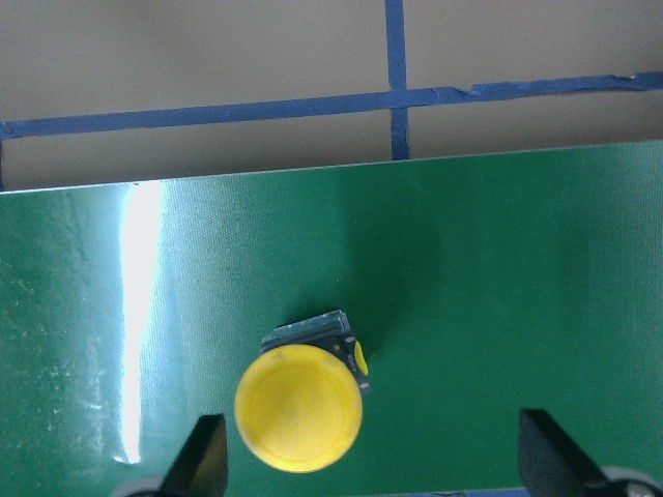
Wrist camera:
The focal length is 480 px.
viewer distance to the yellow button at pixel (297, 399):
0.162 meters
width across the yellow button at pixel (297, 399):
0.044 meters
